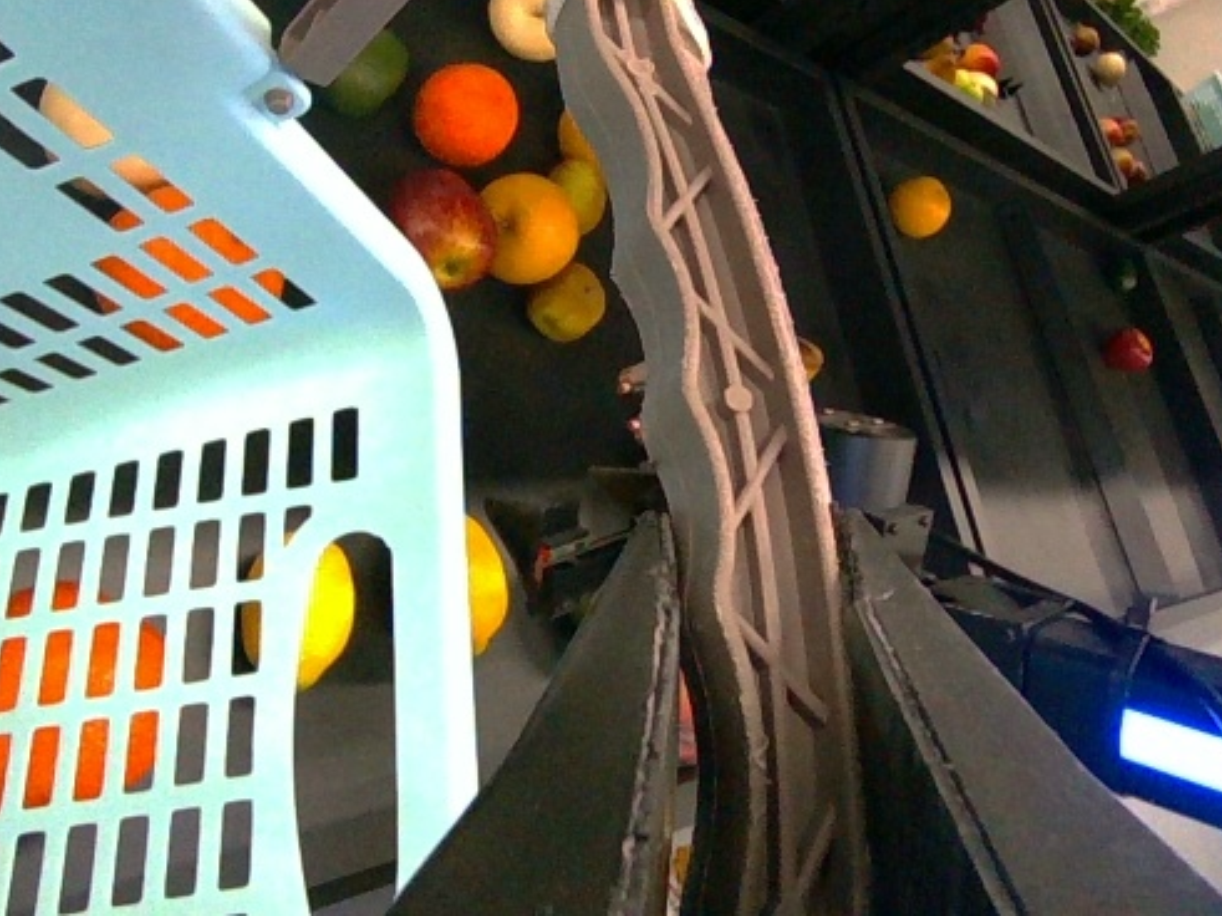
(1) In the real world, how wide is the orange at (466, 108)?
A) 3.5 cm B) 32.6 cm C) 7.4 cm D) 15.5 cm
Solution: C
